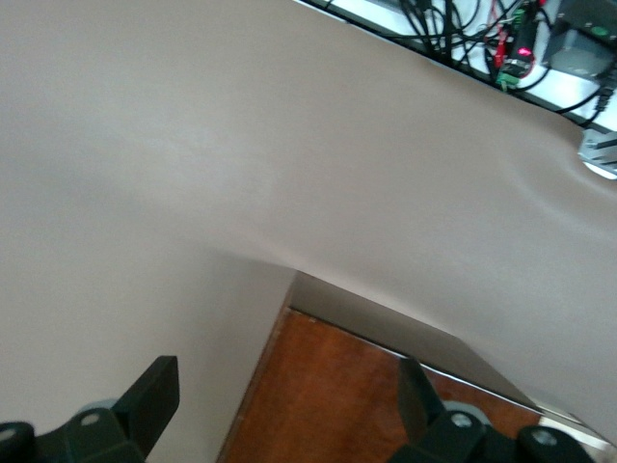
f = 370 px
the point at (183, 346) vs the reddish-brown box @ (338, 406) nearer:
The reddish-brown box @ (338, 406)
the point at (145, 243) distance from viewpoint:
21.5 in
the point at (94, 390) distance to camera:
22.0 in
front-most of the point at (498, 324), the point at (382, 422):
The point at (382, 422)
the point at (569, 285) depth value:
21.6 in
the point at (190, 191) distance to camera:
21.4 in
